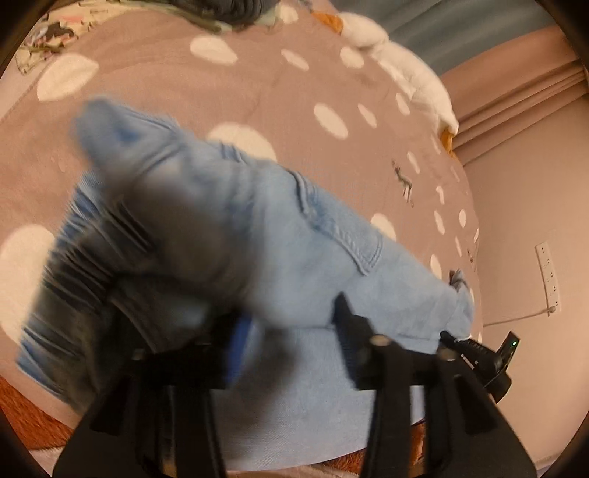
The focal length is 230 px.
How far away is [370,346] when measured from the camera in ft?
0.242

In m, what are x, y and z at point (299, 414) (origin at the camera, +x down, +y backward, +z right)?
(0.122, -0.123, 0.002)

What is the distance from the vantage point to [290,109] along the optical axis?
0.248 m

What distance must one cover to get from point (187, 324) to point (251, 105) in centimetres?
21.5

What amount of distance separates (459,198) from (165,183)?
3.109 feet

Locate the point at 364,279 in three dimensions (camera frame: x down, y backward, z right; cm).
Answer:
(2.7, -14.9, 4.7)

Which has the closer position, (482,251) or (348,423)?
(348,423)

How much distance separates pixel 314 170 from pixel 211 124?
0.116 m

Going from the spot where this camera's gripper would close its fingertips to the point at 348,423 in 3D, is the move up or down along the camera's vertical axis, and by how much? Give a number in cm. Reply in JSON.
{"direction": "down", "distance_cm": 12.3}

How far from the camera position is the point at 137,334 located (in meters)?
0.083

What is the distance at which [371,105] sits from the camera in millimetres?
463

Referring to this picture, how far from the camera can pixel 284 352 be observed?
5.33 inches

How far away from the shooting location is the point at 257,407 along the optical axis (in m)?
0.110

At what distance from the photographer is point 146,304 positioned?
89 millimetres

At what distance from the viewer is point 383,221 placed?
0.954ft

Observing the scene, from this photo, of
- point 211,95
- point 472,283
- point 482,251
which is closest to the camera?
point 211,95

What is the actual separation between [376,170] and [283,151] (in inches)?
7.73

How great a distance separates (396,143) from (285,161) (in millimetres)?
425

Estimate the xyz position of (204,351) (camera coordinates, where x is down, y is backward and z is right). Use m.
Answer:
(0.039, -0.067, -0.032)

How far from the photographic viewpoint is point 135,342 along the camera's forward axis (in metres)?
0.081

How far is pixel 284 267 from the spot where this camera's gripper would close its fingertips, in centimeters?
2.9

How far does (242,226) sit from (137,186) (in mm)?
52

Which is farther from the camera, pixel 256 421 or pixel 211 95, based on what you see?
pixel 211 95

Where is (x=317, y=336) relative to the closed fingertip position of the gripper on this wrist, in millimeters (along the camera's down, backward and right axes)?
(35, -23, 16)

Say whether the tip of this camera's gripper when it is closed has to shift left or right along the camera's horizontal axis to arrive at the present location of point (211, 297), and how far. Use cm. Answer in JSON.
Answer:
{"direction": "left", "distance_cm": 4.0}

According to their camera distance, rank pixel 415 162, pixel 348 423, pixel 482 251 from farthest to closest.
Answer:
pixel 482 251, pixel 415 162, pixel 348 423

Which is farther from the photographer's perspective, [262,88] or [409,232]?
[409,232]
